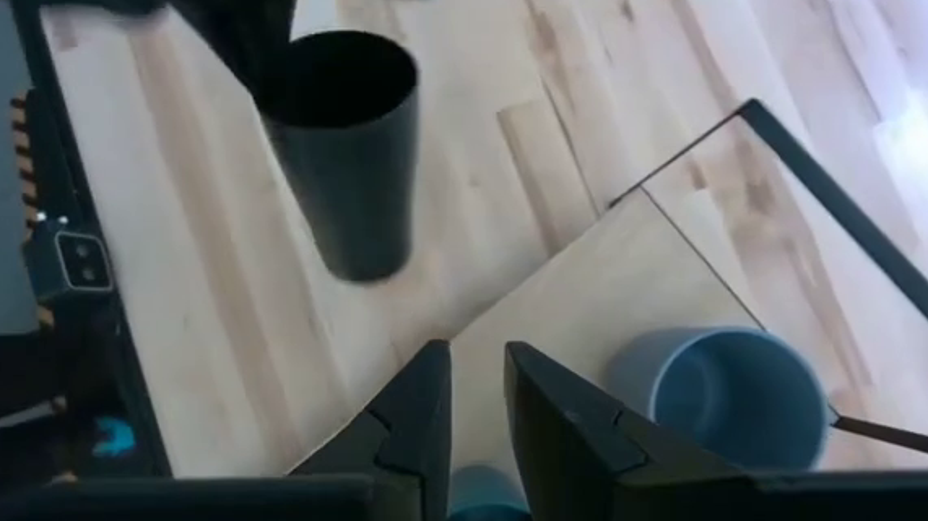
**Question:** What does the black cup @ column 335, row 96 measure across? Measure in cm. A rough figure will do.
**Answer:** 6 centimetres

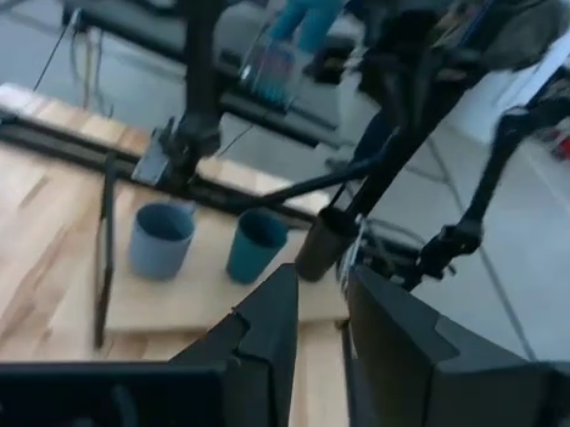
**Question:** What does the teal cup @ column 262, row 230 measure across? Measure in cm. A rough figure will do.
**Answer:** 7 centimetres

